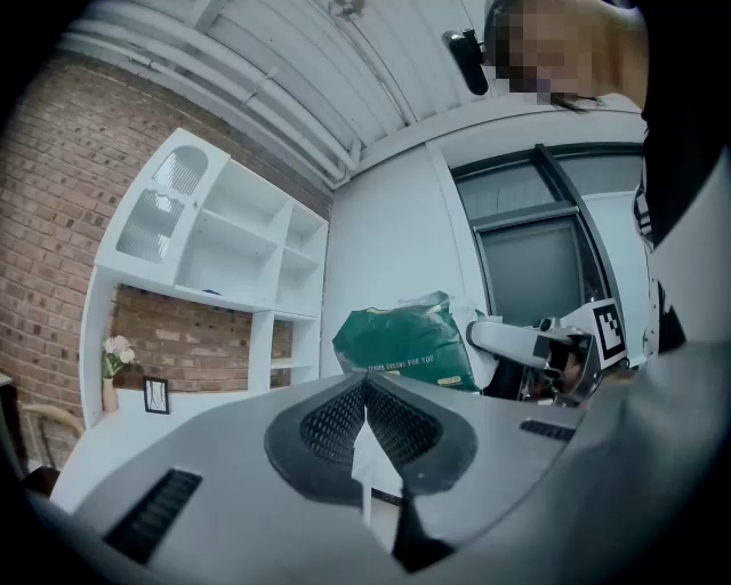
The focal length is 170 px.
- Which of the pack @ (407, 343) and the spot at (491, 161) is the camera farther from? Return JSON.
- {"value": "spot at (491, 161)"}
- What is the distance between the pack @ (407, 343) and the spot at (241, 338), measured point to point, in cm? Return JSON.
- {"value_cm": 99.7}
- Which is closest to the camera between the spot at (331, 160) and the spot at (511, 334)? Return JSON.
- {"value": "spot at (511, 334)"}
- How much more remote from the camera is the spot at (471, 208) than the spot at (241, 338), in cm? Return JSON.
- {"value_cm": 45.3}
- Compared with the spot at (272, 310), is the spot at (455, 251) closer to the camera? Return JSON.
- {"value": false}
